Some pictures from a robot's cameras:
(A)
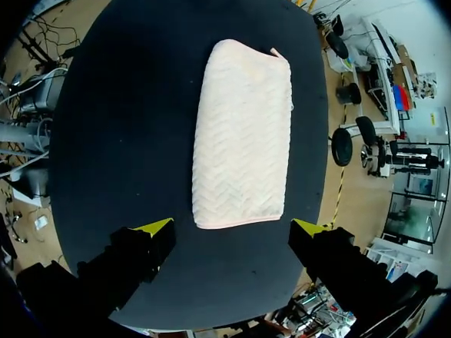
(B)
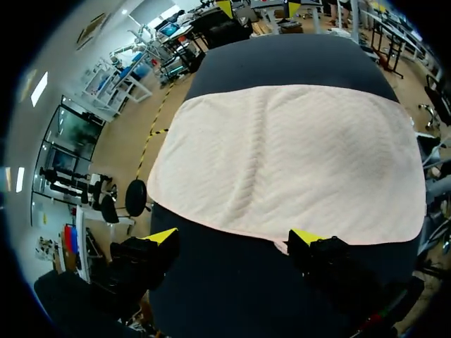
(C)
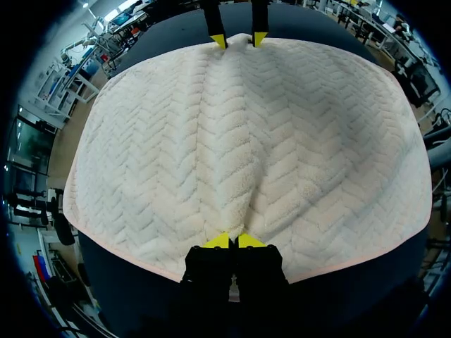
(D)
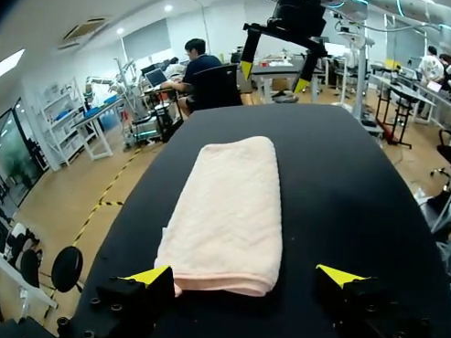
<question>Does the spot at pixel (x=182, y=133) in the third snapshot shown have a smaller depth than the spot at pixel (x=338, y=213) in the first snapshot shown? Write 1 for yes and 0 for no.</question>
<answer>1</answer>
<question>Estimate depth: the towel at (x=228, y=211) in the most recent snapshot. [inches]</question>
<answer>12.1</answer>
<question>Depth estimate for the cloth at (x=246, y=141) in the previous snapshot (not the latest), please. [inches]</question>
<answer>4.7</answer>
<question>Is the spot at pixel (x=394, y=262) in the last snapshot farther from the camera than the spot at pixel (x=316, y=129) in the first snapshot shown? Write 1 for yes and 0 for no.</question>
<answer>0</answer>
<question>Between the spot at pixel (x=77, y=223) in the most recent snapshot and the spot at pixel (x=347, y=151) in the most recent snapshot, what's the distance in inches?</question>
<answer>87.8</answer>
